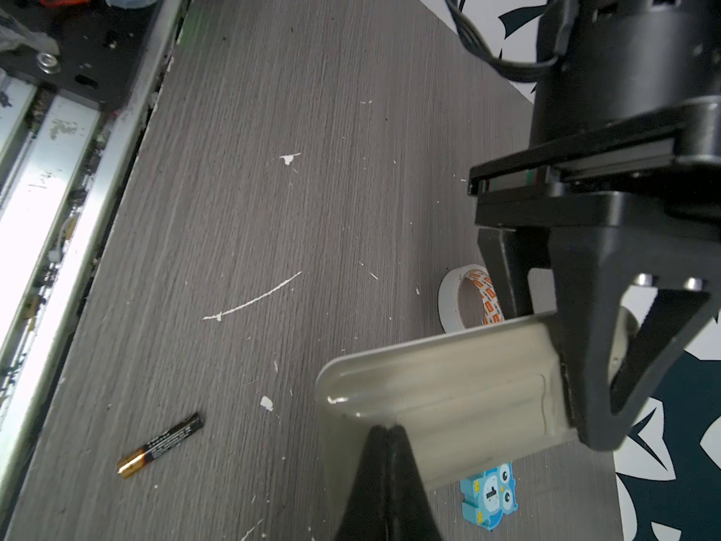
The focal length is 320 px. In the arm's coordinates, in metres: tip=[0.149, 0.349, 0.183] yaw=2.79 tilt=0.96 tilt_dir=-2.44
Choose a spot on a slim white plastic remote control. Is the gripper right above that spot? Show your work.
Slim white plastic remote control: pixel (446, 395)
Where the gripper would land: (241, 404)
Gap right in the image: about 0.018 m
Gap up in the image: about 0.012 m
Image right, in the arm's axes = (cos(yaw), sin(yaw)) = (cos(2.79), sin(2.79)) = (-0.939, 0.344)
Image up, in the arm's axes = (-sin(yaw), cos(yaw)) = (-0.344, -0.939)
Move = gap right * image right + gap up * image up = 0.018 * (-0.939, 0.344) + 0.012 * (-0.344, -0.939) = (-0.021, -0.005) m
New position = tip + move = (0.149, 0.349) + (-0.021, -0.005) = (0.128, 0.344) m
Length of the move = sqrt((-0.021)^2 + (-0.005)^2) = 0.022 m
Lined up (within 0.02 m)? 0.022 >= 0.02, so no
